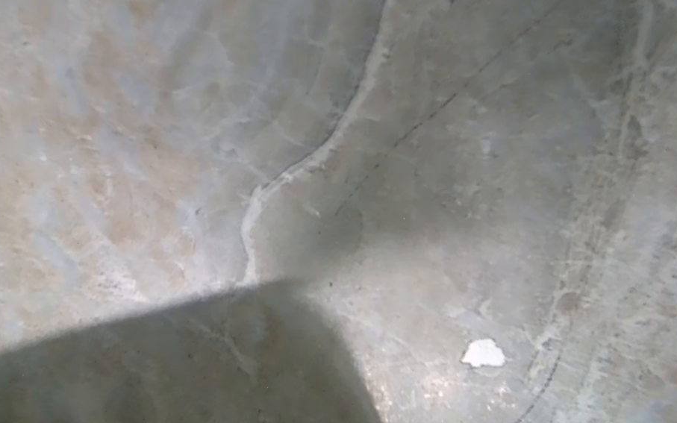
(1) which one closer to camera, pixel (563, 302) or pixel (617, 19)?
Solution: Pixel (617, 19).
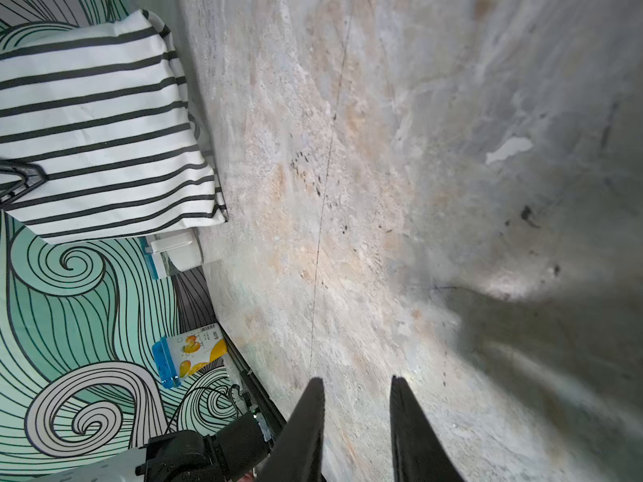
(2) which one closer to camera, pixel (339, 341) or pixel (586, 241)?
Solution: Pixel (586, 241).
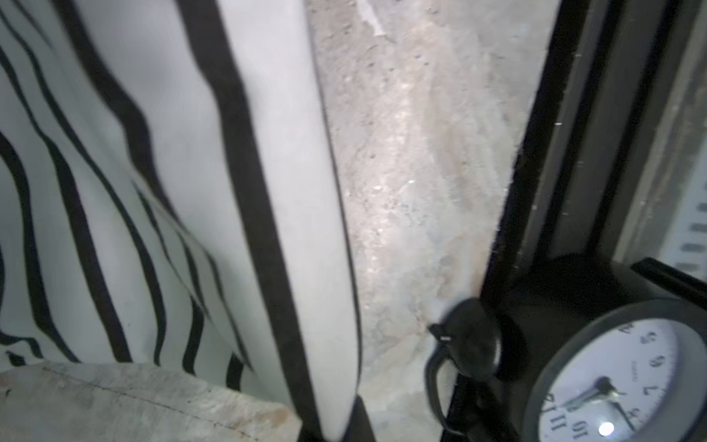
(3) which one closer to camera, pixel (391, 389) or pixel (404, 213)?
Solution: Pixel (404, 213).
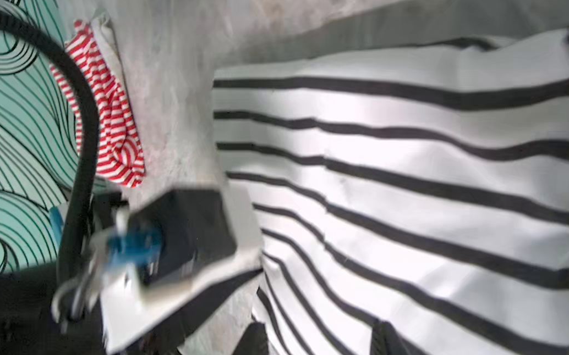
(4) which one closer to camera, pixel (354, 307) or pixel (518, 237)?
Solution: Pixel (518, 237).
